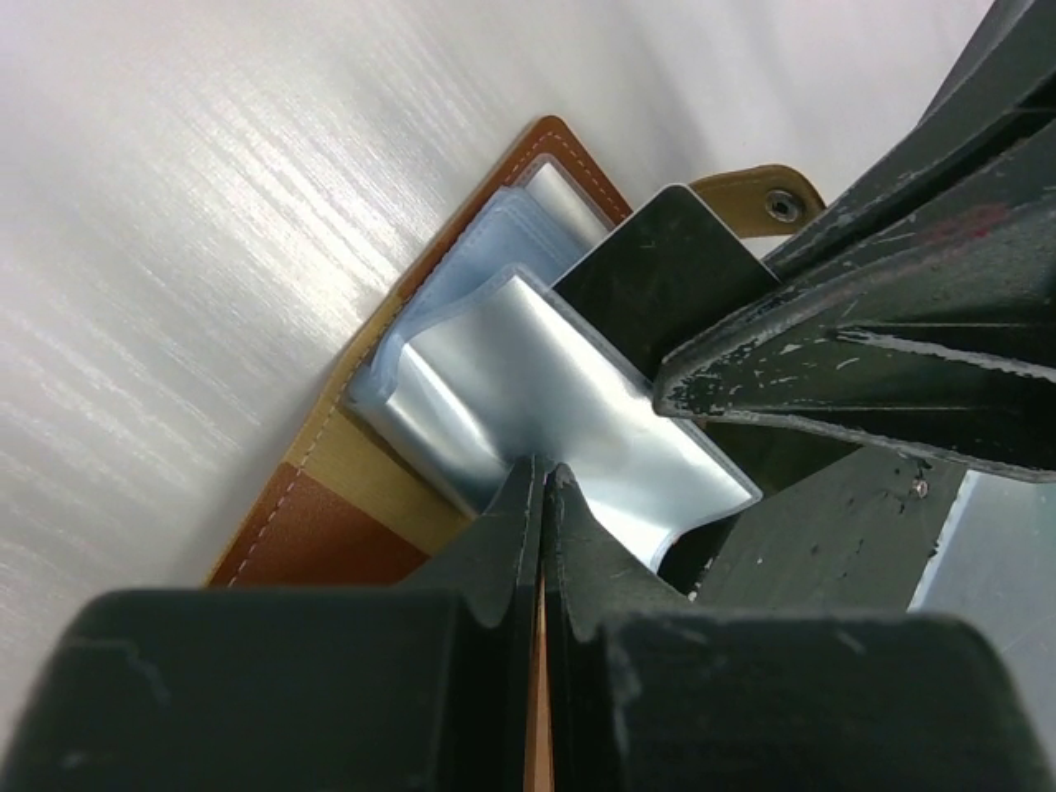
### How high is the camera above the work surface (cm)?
approx. 13.1cm

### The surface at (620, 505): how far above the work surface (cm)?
approx. 1.5cm

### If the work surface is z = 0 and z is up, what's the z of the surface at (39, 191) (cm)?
approx. 0.0cm

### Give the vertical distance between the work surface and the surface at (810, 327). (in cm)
approx. 6.2cm

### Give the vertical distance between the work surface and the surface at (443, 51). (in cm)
approx. 0.0cm

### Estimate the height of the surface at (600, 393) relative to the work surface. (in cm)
approx. 2.6cm

